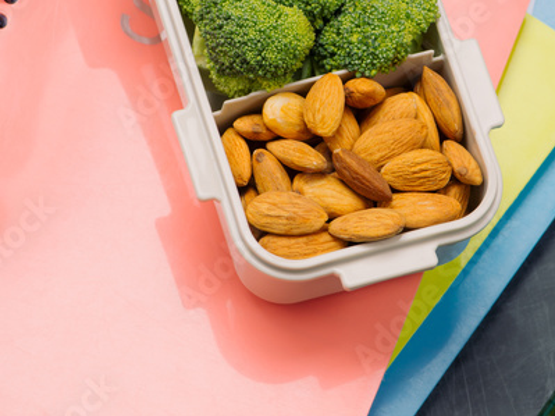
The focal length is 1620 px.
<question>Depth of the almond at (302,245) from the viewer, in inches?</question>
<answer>19.1 inches, roughly.</answer>
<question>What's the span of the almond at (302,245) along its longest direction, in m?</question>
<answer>Looks like 0.025 metres.</answer>
